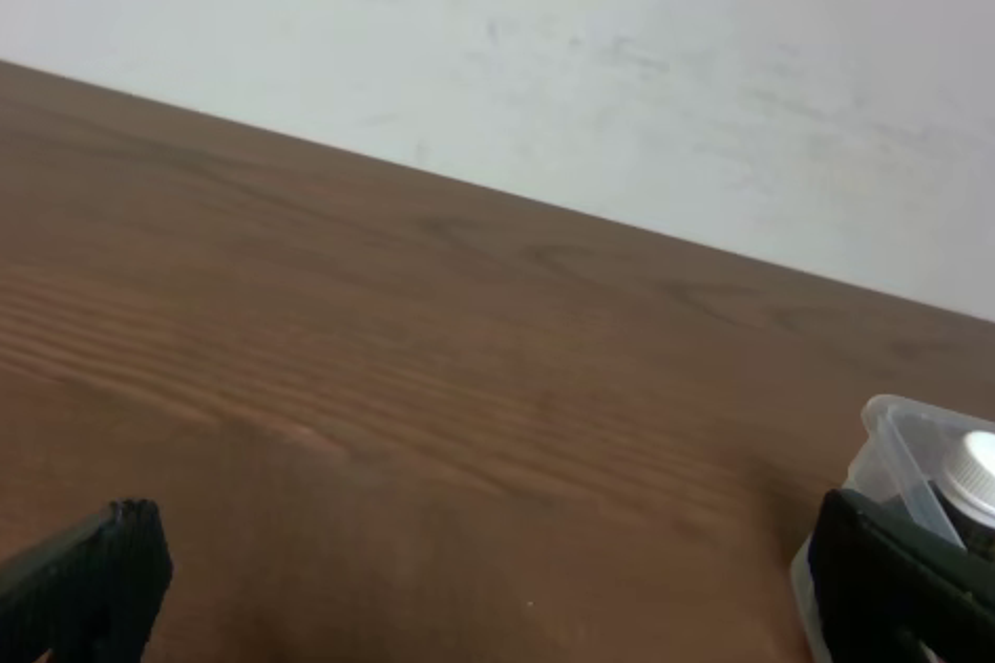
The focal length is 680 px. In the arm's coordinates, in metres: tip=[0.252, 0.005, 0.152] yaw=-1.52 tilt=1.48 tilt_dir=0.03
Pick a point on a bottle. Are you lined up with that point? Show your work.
Bottle: at (993, 479)
Going straight down, the gripper lands: below the picture
Error right in the picture ≈ 0.205 m
Error up in the picture ≈ 0.104 m
Picture right, in the arm's axes = (cos(yaw), sin(yaw)) = (cos(-1.52), sin(-1.52)) = (0.051, -0.999)
Picture up, in the arm's axes = (-sin(yaw), cos(yaw)) = (0.999, 0.051)
Move = error right × picture right + error up × picture up = 0.205 × (0.051, -0.999) + 0.104 × (0.999, 0.051) = (0.114, -0.199) m
Target = tip + move = (0.252, 0.005) + (0.114, -0.199) = (0.366, -0.194) m
Length of the move = √(0.114² + (-0.199)²) = 0.229 m
Lined up (within 0.02 m)? 0.229 ≥ 0.02, so no
